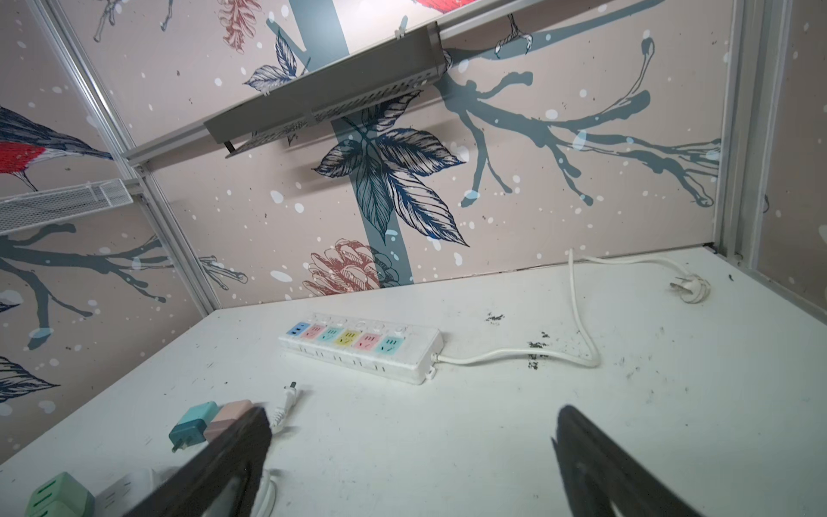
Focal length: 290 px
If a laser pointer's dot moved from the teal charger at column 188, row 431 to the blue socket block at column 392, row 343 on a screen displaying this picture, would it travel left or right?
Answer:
right
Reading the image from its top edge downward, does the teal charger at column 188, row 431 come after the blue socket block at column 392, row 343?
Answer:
yes
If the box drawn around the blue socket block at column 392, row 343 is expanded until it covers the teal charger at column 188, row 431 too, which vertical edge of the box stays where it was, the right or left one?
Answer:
right
